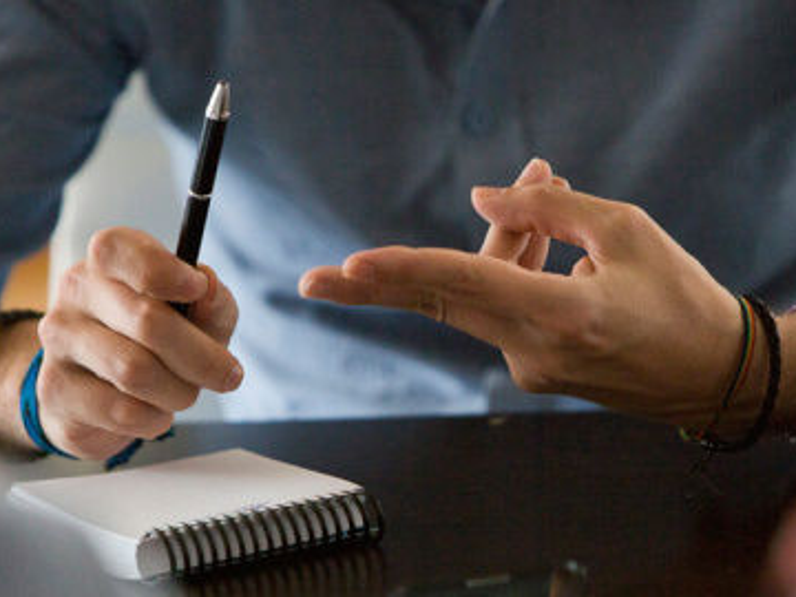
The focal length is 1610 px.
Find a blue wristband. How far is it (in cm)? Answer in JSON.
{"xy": [40, 430], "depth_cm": 64.2}
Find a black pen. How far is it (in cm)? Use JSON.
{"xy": [202, 182], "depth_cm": 56.6}
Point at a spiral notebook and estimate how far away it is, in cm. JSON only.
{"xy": [206, 511], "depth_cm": 53.8}
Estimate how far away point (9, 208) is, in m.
0.842
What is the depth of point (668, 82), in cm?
82.4
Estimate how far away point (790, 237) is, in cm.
84.6
